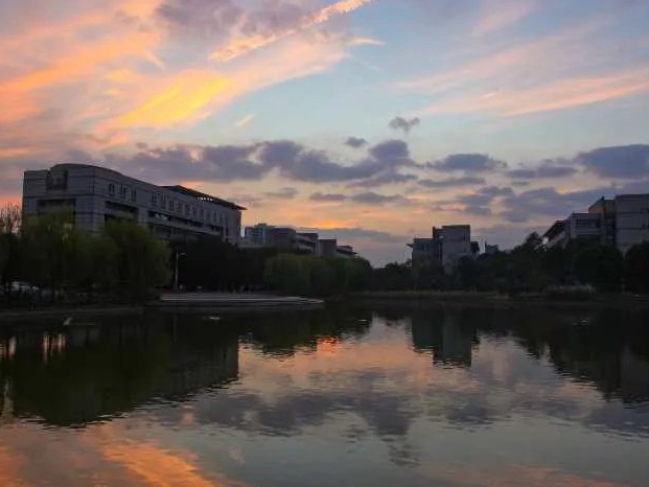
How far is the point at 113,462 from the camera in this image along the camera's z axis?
9339 mm

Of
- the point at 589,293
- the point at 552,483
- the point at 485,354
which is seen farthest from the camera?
the point at 589,293

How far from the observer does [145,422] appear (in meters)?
11.8

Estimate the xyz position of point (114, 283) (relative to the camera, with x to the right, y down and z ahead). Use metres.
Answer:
(-14.33, 2.75, 48.51)

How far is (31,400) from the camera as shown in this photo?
13661mm

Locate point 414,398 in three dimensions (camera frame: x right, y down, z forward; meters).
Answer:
(1.81, 3.15, 14.77)

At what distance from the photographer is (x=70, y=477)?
8.69 meters

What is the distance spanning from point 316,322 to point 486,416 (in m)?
30.0

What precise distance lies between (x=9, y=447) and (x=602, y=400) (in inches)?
448

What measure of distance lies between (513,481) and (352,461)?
2.05 metres

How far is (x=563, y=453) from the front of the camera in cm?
1057

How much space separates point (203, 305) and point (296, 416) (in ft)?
132

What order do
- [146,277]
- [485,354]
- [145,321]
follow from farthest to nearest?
1. [146,277]
2. [145,321]
3. [485,354]

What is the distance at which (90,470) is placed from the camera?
8954mm

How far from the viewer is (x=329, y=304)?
251ft

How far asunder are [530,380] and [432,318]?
3563 centimetres

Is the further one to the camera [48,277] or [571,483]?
[48,277]

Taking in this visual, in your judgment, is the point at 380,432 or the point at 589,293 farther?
the point at 589,293

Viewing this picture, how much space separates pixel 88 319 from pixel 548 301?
55113 millimetres

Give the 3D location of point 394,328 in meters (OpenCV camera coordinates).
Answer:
(3.77, 4.61, 39.34)

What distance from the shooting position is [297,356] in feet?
74.2

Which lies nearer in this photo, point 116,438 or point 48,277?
point 116,438

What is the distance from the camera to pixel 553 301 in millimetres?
78946
